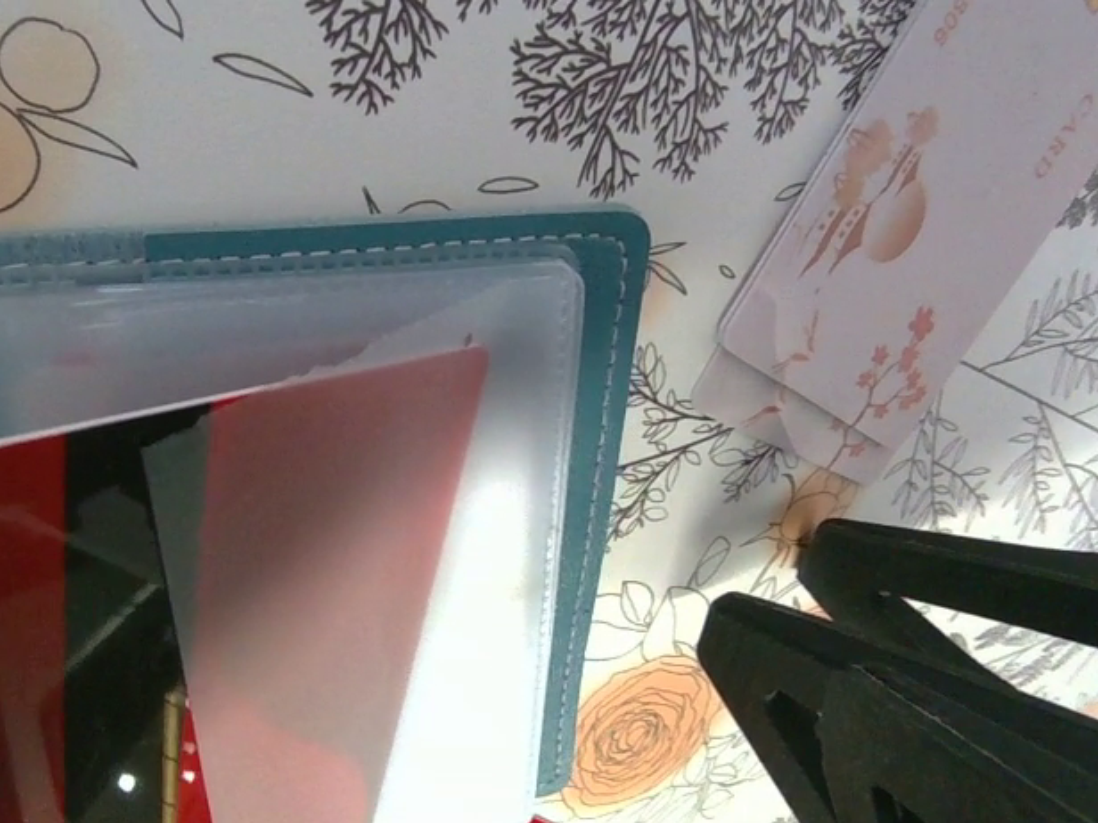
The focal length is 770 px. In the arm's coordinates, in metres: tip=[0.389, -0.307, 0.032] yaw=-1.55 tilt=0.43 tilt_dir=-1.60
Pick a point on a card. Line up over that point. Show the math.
Card: pixel (1013, 84)
Spot straight below the gripper: (422, 629)
Error right in the picture ≈ 0.099 m
Error up in the picture ≈ 0.066 m
Picture right, in the arm's axes = (cos(yaw), sin(yaw)) = (cos(-1.55), sin(-1.55)) = (0.021, -1.000)
Picture up, in the arm's axes = (-sin(yaw), cos(yaw)) = (1.000, 0.021)
Move = error right * picture right + error up * picture up = 0.099 * (0.021, -1.000) + 0.066 * (1.000, 0.021) = (0.068, -0.098) m
Goal = tip + move = (0.389, -0.307) + (0.068, -0.098) = (0.457, -0.405) m
Length of the move = sqrt(0.068^2 + (-0.098)^2) = 0.119 m
Lined up already (within 0.02 m)? 0.119 >= 0.02, so no
